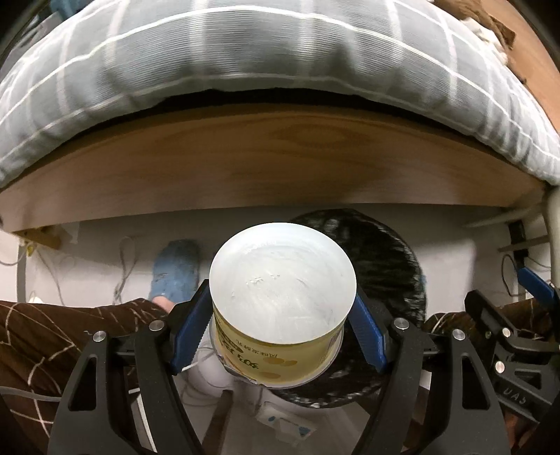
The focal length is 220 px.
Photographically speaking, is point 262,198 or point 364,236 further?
point 364,236

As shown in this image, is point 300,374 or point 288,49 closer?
point 288,49

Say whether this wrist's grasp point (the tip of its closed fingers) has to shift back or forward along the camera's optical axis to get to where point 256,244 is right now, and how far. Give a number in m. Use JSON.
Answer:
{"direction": "back", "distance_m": 0.034}

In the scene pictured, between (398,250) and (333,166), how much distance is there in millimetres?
181

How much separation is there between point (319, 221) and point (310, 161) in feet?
0.339

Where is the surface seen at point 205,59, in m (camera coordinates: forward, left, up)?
(0.068, 0.032, 0.074)

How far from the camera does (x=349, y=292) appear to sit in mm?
82

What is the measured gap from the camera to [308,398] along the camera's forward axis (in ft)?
0.713

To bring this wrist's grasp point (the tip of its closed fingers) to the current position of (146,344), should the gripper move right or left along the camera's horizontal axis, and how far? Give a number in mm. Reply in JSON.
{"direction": "left", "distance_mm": 47}

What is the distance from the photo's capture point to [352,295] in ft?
0.269

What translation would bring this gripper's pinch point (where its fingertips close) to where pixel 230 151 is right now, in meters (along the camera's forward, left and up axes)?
(0.036, 0.039, 0.099)

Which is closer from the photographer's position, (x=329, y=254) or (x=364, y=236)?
(x=329, y=254)

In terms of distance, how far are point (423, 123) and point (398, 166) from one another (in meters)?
0.066

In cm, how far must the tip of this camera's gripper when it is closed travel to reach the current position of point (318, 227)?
15.8

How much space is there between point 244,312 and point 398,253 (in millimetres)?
290

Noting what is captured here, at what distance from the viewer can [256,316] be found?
75mm

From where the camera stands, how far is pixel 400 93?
8.9cm

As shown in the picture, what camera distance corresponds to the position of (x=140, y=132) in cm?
12.3

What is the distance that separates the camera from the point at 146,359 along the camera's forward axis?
0.168 ft

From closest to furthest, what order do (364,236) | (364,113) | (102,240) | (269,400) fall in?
(364,113), (364,236), (269,400), (102,240)

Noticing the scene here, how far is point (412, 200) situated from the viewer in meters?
0.294

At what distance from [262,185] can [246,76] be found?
150mm

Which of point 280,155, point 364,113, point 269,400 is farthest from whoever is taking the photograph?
point 269,400

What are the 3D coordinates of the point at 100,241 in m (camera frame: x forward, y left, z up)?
(0.497, 0.547, -0.035)

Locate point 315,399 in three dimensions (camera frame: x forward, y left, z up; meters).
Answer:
(0.218, -0.050, -0.225)

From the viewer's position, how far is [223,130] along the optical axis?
0.461ft

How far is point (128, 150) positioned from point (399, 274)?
1.247 ft
